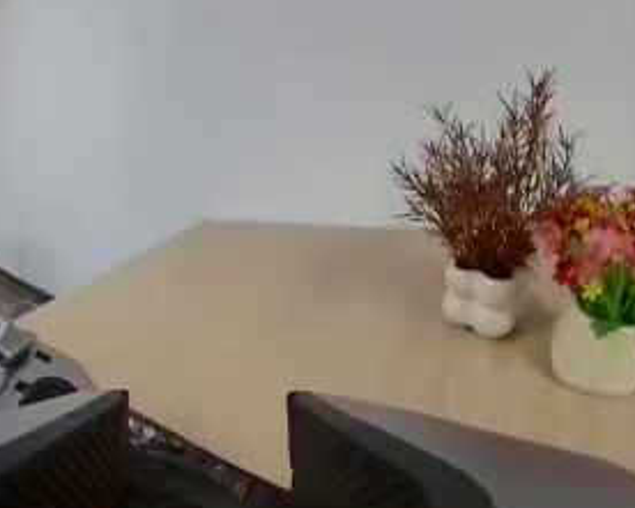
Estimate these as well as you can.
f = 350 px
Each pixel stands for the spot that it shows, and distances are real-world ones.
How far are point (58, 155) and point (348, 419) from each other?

Approx. 167.8 cm

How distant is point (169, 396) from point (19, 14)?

Approx. 178.0 cm

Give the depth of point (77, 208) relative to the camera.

Approx. 131.1 cm

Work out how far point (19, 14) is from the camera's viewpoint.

Approx. 94.8 cm

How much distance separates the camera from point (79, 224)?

Approx. 136.0 cm

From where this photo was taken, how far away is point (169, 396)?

Approx. 36.9 cm

